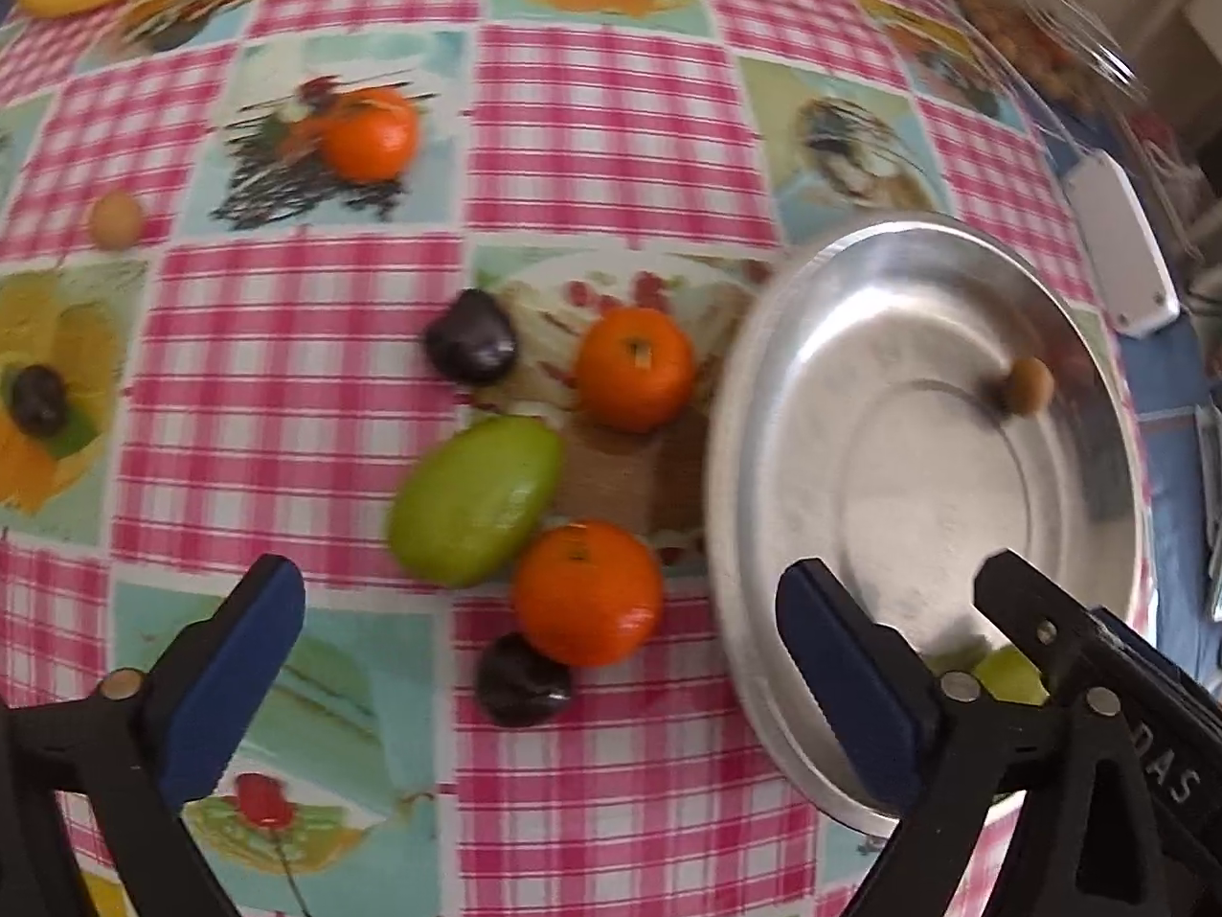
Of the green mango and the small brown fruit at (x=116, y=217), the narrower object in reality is the small brown fruit.
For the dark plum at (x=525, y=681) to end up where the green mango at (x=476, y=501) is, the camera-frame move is 1.2 cm left, 5.1 cm up and 0.1 cm forward.
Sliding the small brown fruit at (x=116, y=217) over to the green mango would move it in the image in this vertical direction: down.
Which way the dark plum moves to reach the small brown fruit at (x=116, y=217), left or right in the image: left.
